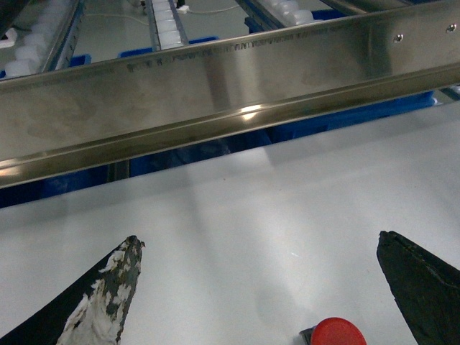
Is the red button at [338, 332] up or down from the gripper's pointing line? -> down
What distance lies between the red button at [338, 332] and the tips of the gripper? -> approx. 140 mm
